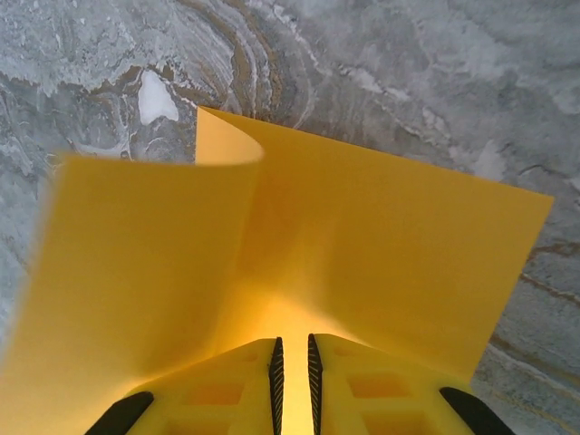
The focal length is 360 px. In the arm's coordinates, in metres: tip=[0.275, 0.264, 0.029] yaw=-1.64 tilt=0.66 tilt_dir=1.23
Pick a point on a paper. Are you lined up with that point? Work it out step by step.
Paper: at (441, 249)
Going straight down, the gripper lands at: (319, 330)
Error right in the picture ~ 0.031 m
Error up in the picture ~ 0.030 m
Picture right, in the arm's axes = (cos(yaw), sin(yaw)) = (cos(-1.64), sin(-1.64)) = (-0.069, -0.998)
Picture up, in the arm's axes = (-sin(yaw), cos(yaw)) = (0.998, -0.069)
Move = error right * picture right + error up * picture up = 0.031 * (-0.069, -0.998) + 0.030 * (0.998, -0.069) = (0.028, -0.033) m
New position = tip + move = (0.275, 0.264) + (0.028, -0.033) = (0.303, 0.231) m
Distance to move = sqrt(0.028**2 + (-0.033)**2) = 0.043 m
Lined up (within 0.02 m)? 0.043 >= 0.02, so no
